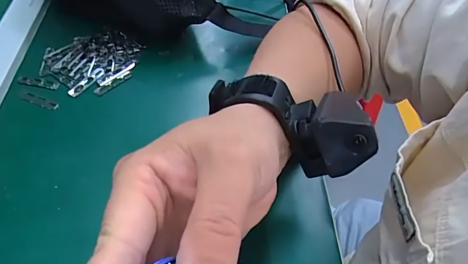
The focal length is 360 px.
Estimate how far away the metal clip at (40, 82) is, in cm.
36.3
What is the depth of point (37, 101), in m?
0.345
